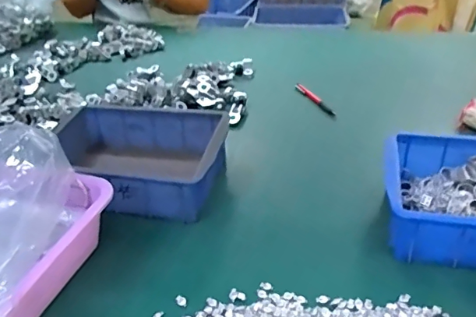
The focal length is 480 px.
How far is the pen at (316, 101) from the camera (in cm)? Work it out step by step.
Opposite edges: (295, 84), (335, 115)
Real size parallel to the image plane ≈ 9.2 cm
Size in pixels = sqrt((335 - 295)^2 + (115 - 84)^2) = 51 px
Distance from the camera = focal length * real size / size in pixels = 480 * 9.2 / 51 = 86.6 cm
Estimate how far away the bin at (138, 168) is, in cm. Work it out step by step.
Opposite edges: (53, 130), (226, 138)
Real size parallel to the image plane ≈ 23.9 cm
Size in pixels = sqrt((226 - 53)^2 + (138 - 130)^2) = 173 px
Distance from the camera = focal length * real size / size in pixels = 480 * 23.9 / 173 = 66.3 cm
